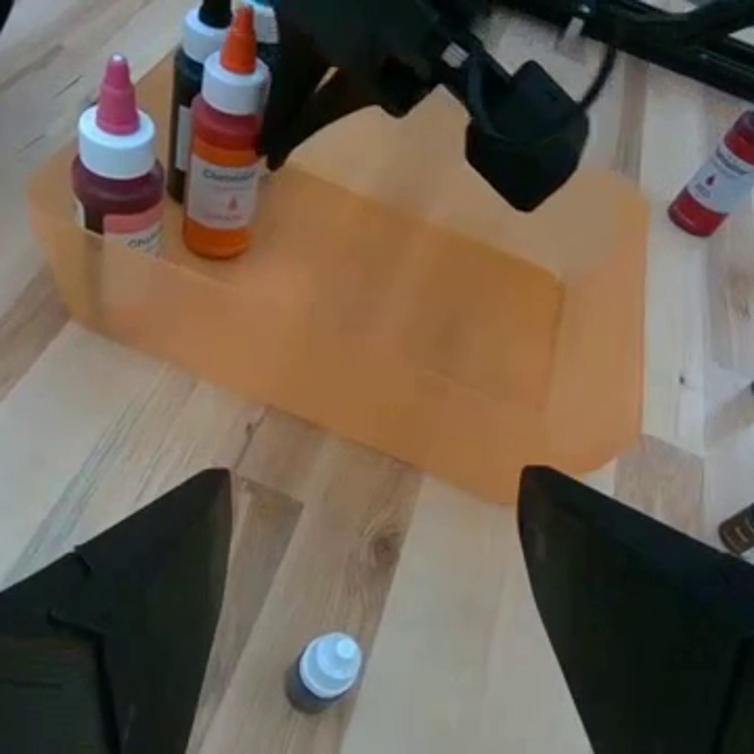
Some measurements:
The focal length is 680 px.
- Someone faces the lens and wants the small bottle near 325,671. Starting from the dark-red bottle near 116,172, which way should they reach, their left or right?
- left
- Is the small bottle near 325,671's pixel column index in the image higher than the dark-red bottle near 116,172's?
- yes
